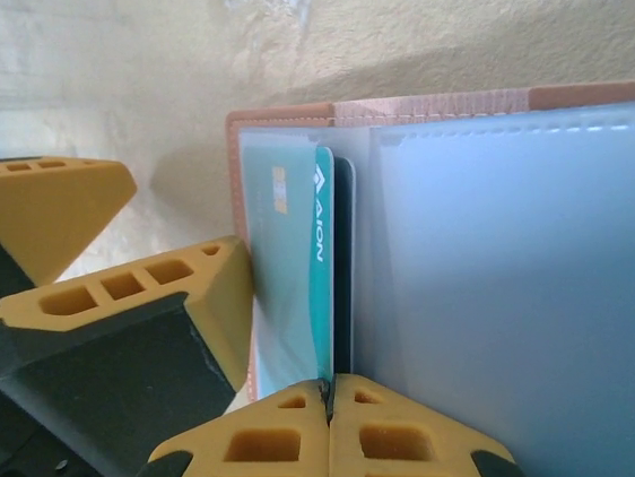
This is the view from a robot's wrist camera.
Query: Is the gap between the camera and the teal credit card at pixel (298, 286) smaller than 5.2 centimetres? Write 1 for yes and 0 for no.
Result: 0
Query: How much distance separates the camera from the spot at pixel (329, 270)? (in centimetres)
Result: Its depth is about 9.0 centimetres.
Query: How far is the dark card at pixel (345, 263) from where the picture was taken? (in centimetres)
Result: Maybe 9.5 centimetres.
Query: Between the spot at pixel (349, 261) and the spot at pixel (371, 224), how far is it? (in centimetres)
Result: I'd say 1.1 centimetres.
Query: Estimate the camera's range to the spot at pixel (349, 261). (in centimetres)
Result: It's roughly 9.3 centimetres from the lens.
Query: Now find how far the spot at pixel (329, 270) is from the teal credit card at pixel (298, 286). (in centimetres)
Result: Approximately 2.2 centimetres.
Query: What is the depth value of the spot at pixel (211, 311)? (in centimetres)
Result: About 10.5 centimetres.
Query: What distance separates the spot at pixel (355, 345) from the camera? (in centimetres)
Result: Looks like 9.6 centimetres.
